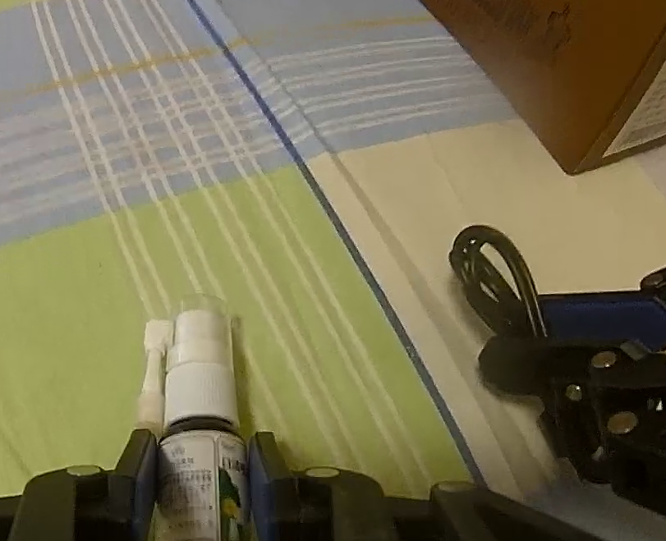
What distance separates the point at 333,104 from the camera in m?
0.26

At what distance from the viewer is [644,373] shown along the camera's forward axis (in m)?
0.13

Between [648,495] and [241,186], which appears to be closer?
[648,495]

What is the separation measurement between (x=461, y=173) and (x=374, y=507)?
0.606 feet

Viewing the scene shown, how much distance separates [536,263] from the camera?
23.8cm

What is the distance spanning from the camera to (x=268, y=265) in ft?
0.69

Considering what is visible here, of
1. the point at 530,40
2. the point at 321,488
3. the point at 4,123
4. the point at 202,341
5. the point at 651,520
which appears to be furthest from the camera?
the point at 530,40

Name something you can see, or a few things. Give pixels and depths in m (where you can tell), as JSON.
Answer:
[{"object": "cable", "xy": [490, 272]}, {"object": "small brown spray bottle", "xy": [196, 432], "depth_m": 0.141}]

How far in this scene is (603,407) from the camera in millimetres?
139

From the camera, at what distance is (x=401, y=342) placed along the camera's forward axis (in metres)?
0.21

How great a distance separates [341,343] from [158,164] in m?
0.10

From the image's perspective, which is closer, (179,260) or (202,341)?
(202,341)

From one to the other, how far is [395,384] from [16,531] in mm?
141

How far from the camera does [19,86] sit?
0.23 meters

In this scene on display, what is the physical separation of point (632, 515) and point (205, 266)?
180 mm

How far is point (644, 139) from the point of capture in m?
0.27

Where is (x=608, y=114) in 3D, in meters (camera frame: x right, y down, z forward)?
(0.118, -0.064, 0.233)

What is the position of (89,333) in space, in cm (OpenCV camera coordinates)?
(-7.7, 2.0, 18.2)
